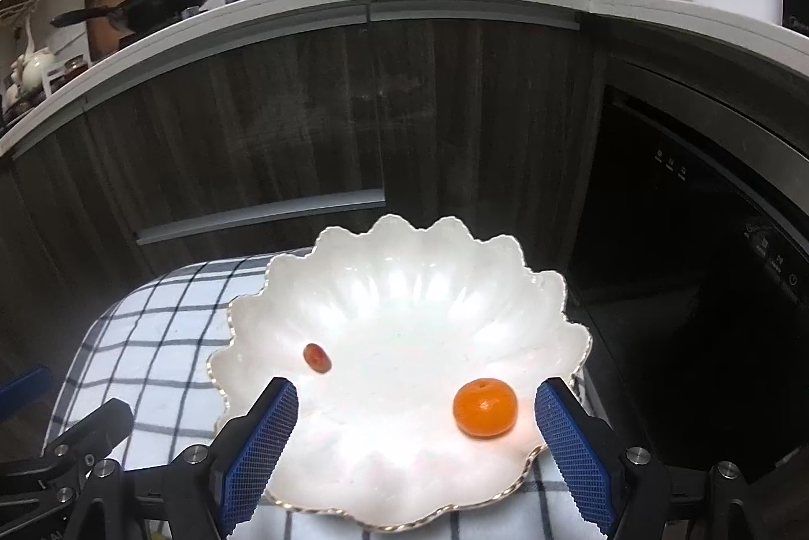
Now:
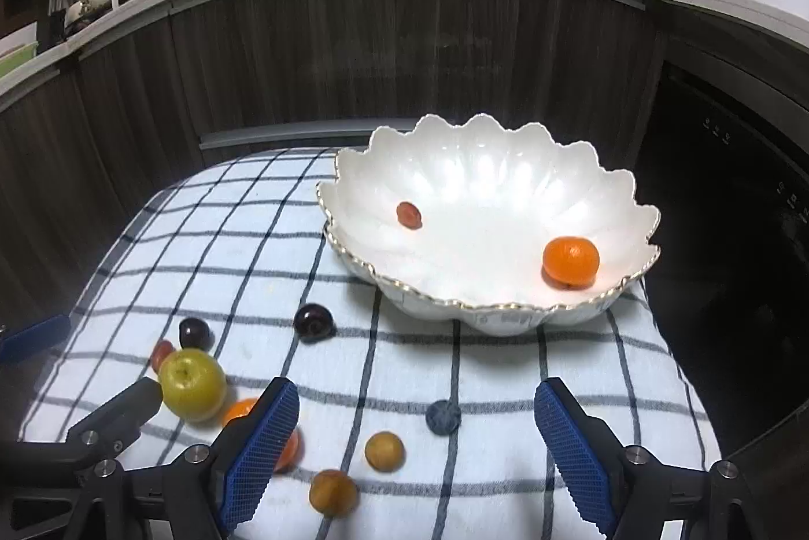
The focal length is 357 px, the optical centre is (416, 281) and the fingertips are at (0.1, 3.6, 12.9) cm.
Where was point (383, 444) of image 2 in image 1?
out of view
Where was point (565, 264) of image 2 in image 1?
[477, 419]
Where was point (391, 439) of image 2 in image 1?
out of view
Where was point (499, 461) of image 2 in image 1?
out of view
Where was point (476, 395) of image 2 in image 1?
out of view
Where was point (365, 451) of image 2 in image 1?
out of view
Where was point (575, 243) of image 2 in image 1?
[486, 396]
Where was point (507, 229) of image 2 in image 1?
[421, 360]
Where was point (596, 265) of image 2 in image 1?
[514, 409]
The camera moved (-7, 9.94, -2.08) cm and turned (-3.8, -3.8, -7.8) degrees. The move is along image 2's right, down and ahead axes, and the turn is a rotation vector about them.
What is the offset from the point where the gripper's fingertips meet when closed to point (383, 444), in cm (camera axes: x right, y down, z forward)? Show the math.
In image 1: out of view, so can't triangulate
Estimated depth ≈ 18.1 cm
Right of the camera ≈ -1.8 cm
Down from the camera ≈ 8.9 cm
Offset = (right, down, depth) - fingertips = (-1.8, 8.9, 18.1) - (0.1, 3.6, 12.9) = (-1.9, 5.3, 5.2) cm
Between the fingers? no
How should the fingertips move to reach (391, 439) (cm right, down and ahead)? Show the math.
In image 1: out of view, so can't triangulate
Estimated depth ≈ 18.4 cm
Right of the camera ≈ -1.4 cm
Down from the camera ≈ 8.7 cm
Offset = (right, down, depth) - fingertips = (-1.4, 8.7, 18.4) - (0.1, 3.6, 12.9) = (-1.5, 5.1, 5.5) cm
Between the fingers? no
